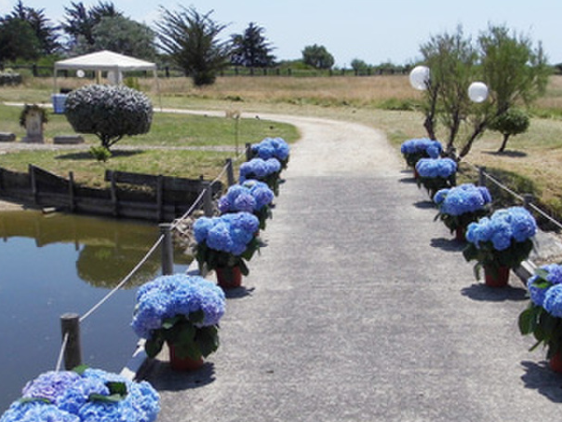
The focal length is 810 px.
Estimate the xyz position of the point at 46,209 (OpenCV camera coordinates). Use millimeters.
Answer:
(-6651, -18, 24044)

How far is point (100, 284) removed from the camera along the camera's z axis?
17000 millimetres

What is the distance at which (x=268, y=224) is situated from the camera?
14.4m

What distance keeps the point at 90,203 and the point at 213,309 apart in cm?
1729

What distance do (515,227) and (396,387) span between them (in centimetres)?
339

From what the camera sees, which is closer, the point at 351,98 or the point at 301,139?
the point at 301,139

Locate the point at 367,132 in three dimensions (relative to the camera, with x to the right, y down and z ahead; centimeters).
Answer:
(326, -292, 3048)

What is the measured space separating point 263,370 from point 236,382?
0.36 metres

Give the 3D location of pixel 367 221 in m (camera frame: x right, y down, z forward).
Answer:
(1.57, 0.18, 14.60)

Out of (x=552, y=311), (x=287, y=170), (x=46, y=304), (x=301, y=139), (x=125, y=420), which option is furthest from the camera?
(x=301, y=139)

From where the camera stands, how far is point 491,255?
9.62 metres

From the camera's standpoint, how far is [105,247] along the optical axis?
816 inches

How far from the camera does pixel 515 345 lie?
7798mm

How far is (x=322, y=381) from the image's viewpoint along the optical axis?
7.05 metres

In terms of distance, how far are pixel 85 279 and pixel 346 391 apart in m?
11.6

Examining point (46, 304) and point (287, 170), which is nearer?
point (46, 304)

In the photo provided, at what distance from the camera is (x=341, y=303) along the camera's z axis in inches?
375

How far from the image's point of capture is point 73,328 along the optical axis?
607 centimetres

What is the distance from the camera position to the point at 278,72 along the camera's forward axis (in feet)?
252

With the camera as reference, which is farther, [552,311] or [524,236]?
[524,236]

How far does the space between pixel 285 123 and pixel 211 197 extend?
21.8 m

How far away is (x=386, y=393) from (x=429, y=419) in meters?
0.62

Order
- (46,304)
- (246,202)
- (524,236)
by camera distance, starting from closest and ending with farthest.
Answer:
(524,236) → (246,202) → (46,304)
